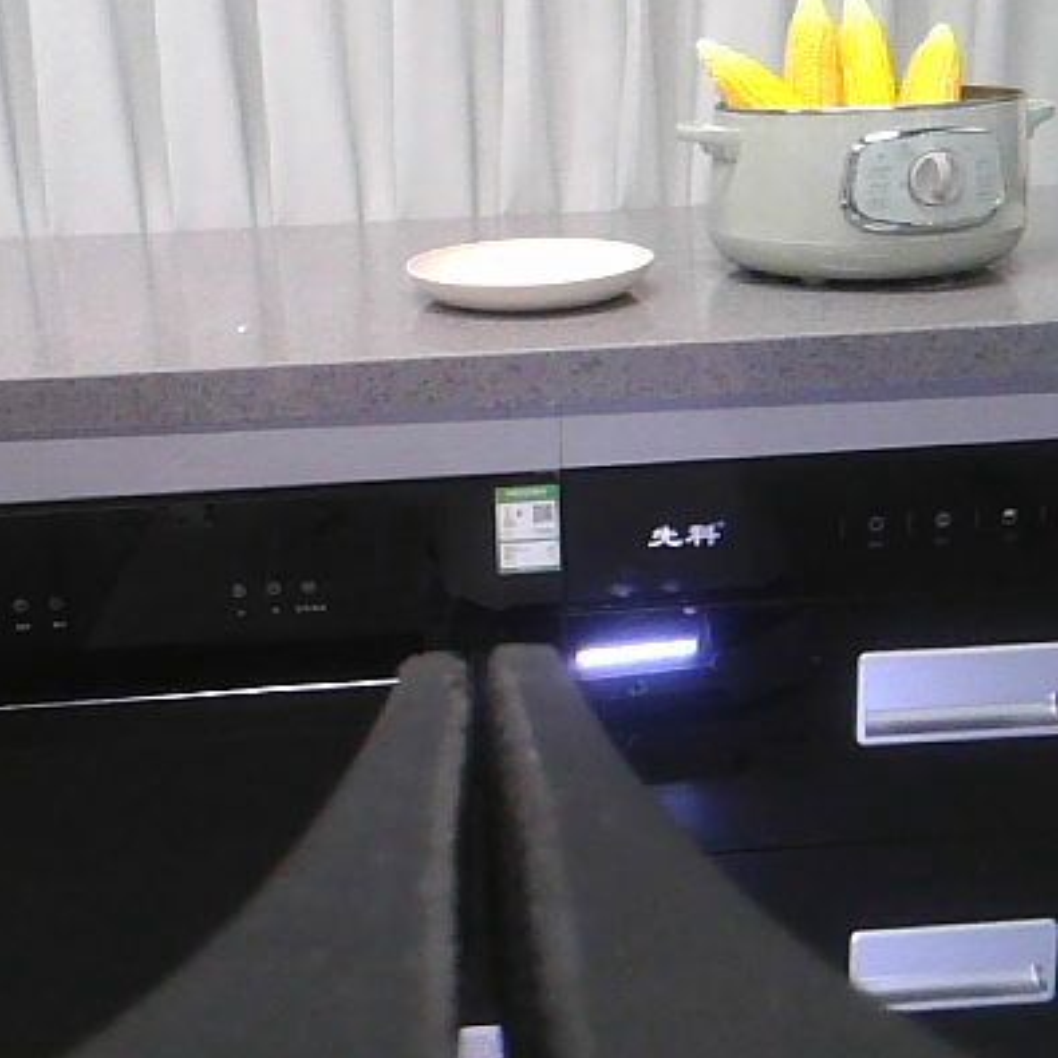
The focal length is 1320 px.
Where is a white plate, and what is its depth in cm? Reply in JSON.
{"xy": [494, 282], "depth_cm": 96.8}
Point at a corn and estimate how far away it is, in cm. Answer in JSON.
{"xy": [936, 68], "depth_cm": 109.0}
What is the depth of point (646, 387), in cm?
89.0
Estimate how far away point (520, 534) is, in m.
0.927
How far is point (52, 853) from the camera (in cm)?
96.2
